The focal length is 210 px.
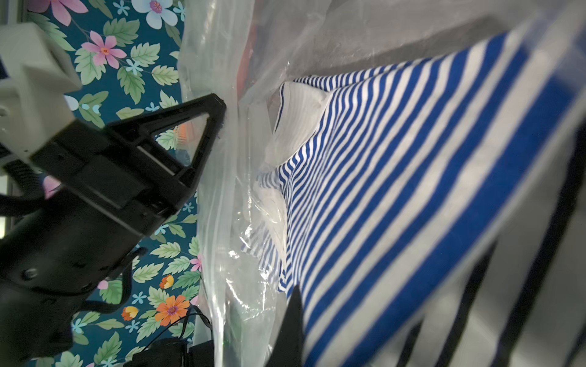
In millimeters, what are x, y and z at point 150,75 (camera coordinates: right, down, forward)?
(-376, -248, 518)

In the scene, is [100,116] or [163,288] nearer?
[100,116]

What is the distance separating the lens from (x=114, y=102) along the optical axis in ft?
1.618

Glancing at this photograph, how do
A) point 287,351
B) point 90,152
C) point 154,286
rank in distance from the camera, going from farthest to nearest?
point 154,286, point 90,152, point 287,351

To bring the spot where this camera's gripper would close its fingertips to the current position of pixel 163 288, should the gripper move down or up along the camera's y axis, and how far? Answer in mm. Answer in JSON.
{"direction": "down", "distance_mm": 254}

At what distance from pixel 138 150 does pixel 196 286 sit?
0.669 m

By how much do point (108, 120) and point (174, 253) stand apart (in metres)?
0.371

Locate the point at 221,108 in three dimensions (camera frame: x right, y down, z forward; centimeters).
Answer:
(-6.4, -5.5, 16.8)

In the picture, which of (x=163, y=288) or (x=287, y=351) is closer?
(x=287, y=351)

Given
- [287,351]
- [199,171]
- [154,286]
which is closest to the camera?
[287,351]

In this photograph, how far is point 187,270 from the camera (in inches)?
25.42

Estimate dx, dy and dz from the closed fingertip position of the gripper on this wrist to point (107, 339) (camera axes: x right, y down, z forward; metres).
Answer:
(-0.525, 0.357, 0.467)

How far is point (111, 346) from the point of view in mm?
570

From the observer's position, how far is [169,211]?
5.59 inches

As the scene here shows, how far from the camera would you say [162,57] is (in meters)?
0.524

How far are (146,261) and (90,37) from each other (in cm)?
52.4

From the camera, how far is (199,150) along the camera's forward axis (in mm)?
160

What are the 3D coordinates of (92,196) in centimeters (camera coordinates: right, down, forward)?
(-11.1, 0.8, 11.0)

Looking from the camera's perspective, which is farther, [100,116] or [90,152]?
[100,116]

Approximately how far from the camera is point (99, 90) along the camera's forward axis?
47.5 centimetres

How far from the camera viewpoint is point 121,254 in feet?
0.440

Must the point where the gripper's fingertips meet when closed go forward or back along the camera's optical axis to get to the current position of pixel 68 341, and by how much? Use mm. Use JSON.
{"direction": "forward", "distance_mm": 39}

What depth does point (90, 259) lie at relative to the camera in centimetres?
12.5

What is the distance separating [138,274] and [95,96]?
17.36 inches

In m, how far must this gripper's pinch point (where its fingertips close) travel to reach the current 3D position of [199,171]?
0.113

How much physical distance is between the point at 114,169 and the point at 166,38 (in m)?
0.573

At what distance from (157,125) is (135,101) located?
1.616 ft
